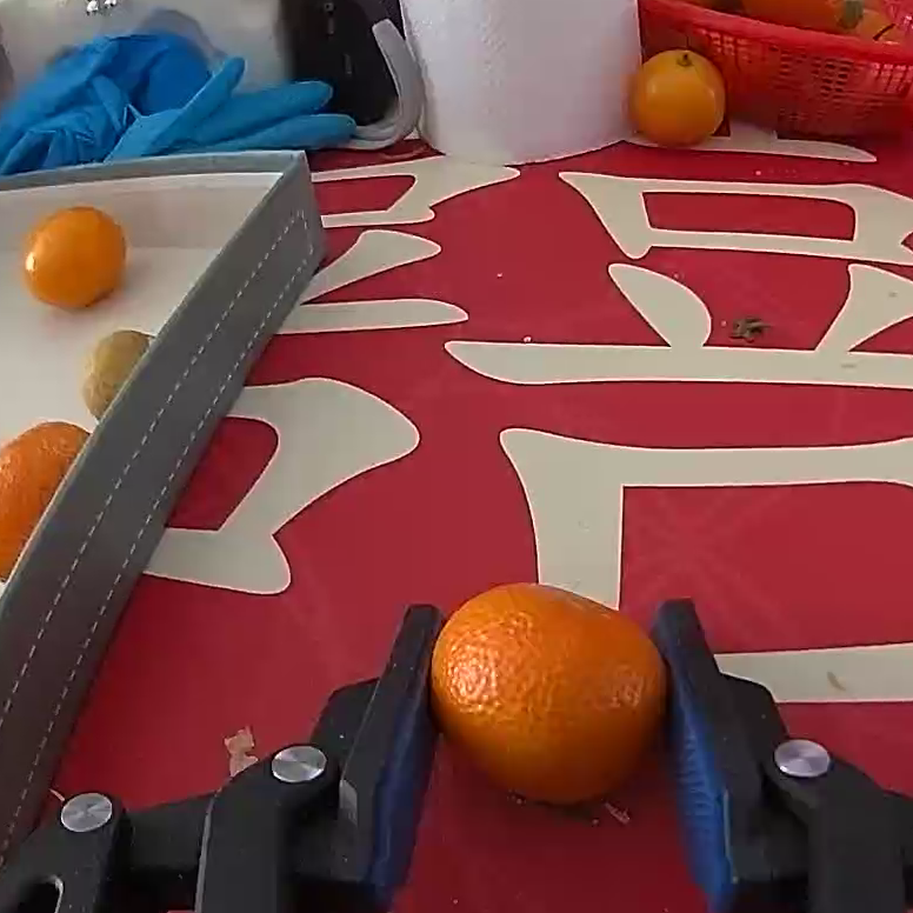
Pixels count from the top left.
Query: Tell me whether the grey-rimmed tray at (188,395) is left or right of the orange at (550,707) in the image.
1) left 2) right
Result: 1)
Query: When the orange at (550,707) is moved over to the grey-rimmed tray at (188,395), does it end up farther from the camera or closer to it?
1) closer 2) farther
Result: 2)
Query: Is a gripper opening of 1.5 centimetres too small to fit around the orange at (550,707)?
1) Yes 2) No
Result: 1)
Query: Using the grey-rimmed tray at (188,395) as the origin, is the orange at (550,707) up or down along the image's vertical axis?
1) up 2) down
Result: 2)
